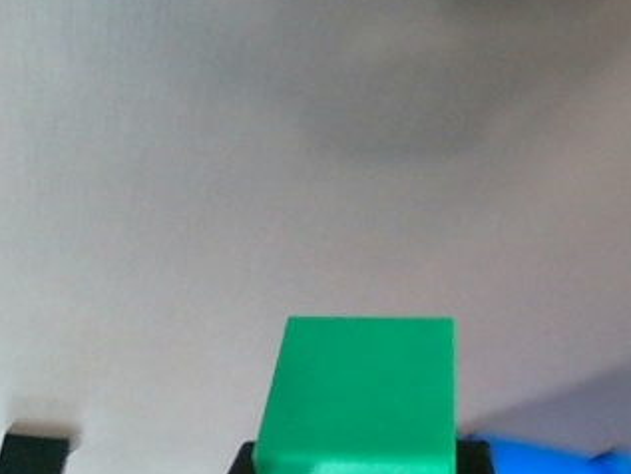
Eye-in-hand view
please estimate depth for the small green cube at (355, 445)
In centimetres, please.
about 13.9 cm
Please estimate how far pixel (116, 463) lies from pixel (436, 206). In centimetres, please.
about 36.2 cm
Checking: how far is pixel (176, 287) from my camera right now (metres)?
about 0.325 m
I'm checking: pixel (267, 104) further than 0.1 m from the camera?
yes
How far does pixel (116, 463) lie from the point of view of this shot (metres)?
about 0.540 m
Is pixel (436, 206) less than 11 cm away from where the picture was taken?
no
